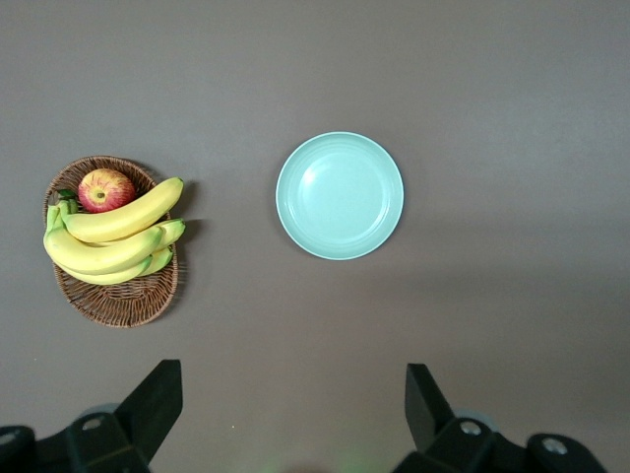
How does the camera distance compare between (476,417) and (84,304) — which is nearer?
(84,304)

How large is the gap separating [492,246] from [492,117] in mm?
206

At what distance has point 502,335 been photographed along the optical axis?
2.137ft

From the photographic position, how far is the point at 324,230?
621mm

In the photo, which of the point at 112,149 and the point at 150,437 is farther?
the point at 112,149

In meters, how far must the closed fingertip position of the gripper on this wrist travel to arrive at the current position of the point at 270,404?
0.573

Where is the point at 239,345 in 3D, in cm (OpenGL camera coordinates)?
(-13.7, -18.3, -66.6)

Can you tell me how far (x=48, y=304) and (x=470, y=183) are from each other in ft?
2.453

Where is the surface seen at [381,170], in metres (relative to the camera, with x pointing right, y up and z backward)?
(0.100, 0.110, -0.601)

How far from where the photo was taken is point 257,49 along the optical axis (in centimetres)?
58.9

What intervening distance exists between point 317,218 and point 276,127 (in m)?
0.158

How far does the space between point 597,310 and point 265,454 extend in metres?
0.637

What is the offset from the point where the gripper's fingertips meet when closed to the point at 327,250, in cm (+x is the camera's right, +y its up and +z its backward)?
(2.5, 4.6, -45.3)

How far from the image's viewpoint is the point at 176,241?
2.097ft

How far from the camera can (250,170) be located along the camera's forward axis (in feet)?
2.027

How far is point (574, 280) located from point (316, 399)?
0.486 meters

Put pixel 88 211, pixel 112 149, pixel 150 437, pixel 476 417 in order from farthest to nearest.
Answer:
pixel 476 417 > pixel 112 149 > pixel 88 211 > pixel 150 437

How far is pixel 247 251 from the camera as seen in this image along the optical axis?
0.639 m

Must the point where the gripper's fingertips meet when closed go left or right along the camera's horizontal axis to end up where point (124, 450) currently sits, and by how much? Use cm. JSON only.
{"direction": "left", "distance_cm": 3.4}

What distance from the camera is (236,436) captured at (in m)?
0.695

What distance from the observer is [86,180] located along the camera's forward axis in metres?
0.557

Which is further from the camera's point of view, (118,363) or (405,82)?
(118,363)

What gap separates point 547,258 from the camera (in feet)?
2.064

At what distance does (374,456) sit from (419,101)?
624 mm

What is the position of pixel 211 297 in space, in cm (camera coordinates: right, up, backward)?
(-18.3, -9.6, -65.3)

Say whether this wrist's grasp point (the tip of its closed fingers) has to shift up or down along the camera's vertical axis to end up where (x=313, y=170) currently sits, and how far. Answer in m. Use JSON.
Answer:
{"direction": "up", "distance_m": 0.173}

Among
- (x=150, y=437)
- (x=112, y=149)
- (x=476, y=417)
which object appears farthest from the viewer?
(x=476, y=417)
